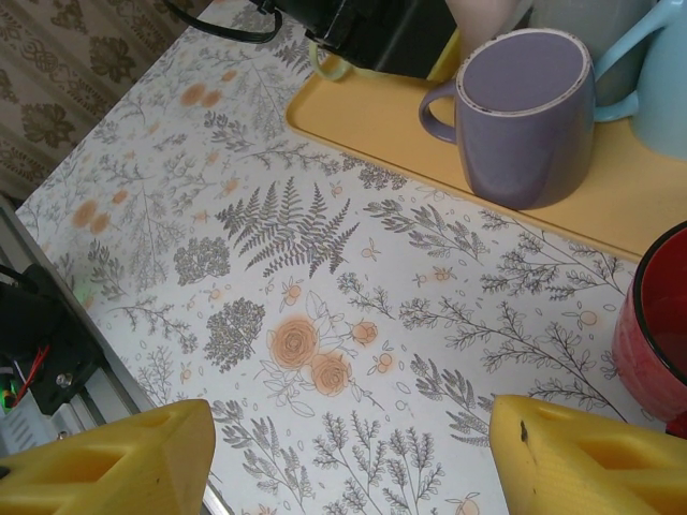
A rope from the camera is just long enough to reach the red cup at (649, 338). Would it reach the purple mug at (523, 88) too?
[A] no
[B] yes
A
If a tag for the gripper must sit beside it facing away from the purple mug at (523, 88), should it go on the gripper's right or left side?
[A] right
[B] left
B
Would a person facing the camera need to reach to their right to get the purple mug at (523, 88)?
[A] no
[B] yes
A
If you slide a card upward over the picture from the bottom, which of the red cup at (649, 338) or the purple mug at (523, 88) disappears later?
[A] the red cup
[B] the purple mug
B
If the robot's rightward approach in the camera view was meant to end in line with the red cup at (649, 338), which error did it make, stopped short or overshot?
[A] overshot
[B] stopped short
B
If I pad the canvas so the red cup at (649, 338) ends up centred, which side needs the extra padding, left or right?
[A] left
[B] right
B
